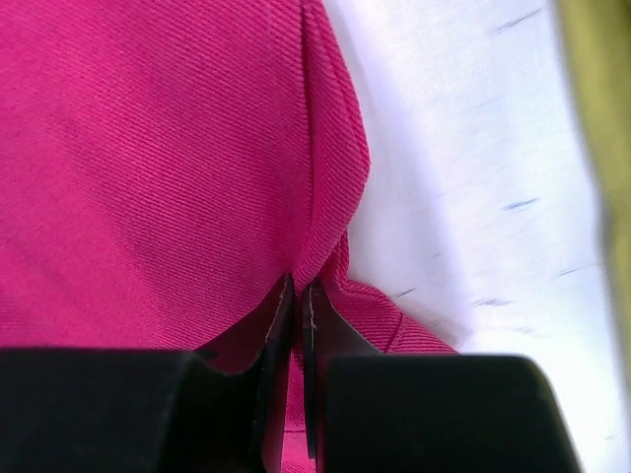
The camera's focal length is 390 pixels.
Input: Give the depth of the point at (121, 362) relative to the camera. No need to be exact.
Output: 3cm
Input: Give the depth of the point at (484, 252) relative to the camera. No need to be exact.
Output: 15cm
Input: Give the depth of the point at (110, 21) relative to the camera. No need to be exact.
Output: 11cm
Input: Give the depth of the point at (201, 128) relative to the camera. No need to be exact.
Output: 12cm
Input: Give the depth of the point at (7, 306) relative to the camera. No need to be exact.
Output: 15cm
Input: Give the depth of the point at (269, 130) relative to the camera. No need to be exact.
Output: 12cm
